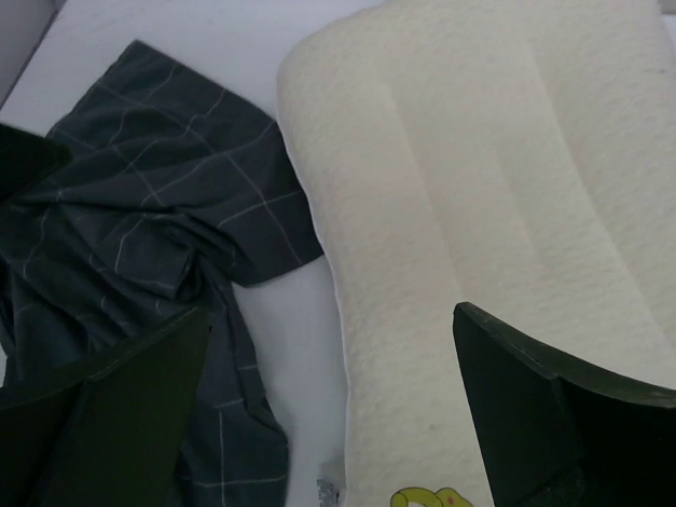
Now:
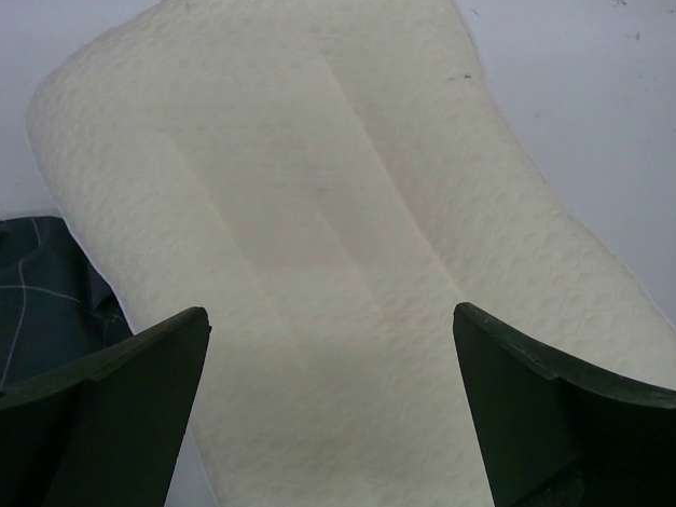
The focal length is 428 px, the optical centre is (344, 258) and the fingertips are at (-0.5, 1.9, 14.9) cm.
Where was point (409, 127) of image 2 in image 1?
[595, 107]
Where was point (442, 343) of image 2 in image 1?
[592, 288]
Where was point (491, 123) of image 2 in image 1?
out of view
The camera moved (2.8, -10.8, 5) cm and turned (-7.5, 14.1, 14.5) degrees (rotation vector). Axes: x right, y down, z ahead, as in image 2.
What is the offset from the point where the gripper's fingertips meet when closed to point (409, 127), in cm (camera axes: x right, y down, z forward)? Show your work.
Same point in image 1: (595, 107)
Lens distortion: small
Without the rotation = (595, 107) rotated by (7.5, -14.1, -14.5) degrees = (432, 14)
Disparity in y = 14 - 127 = -113 px
Pixels from centre = 14 - 258 = -244 px
Depth = (focal length × move down - pixels from centre × move ahead) / disparity = (428 × (-10.8) - (-244) × 5) / (-113) = (-4622.4 - (-1220)) / (-113) = -3402.4 / (-113) = 30.1 cm
Right of the camera = (x - centre x) × depth / focal length = (409 - 344) × 30.1 / 428 = 4.6 cm
Down from the camera = (y - centre y) × depth / focal length = (127 - 258) × 30.1 / 428 = -9.2 cm
Offset = (right, down, depth) - fingertips = (4.6, -9.2, 30.1) - (-0.5, 1.9, 14.9) = (5.1, -11.1, 15.2) cm
Would closing now pinch that exact spot? no
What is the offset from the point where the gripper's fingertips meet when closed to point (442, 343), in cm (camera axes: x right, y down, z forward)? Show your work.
Same point in image 1: (592, 288)
Lens distortion: small
Without the rotation = (592, 288) rotated by (7.5, -14.1, -14.5) degrees = (462, 187)
Disparity in y = 187 - 343 = -156 px
Pixels from centre = 187 - 258 = -71 px
Depth = (focal length × move down - pixels from centre × move ahead) / disparity = (428 × (-10.8) - (-71) × 5) / (-156) = (-4622.4 - (-355)) / (-156) = -4267.4 / (-156) = 27.4 cm
Right of the camera = (x - centre x) × depth / focal length = (442 - 344) × 27.4 / 428 = 6.3 cm
Down from the camera = (y - centre y) × depth / focal length = (343 - 258) × 27.4 / 428 = 5.4 cm
Offset = (right, down, depth) - fingertips = (6.3, 5.4, 27.4) - (-0.5, 1.9, 14.9) = (6.8, 3.5, 12.5) cm
Would closing now pinch that exact spot? no
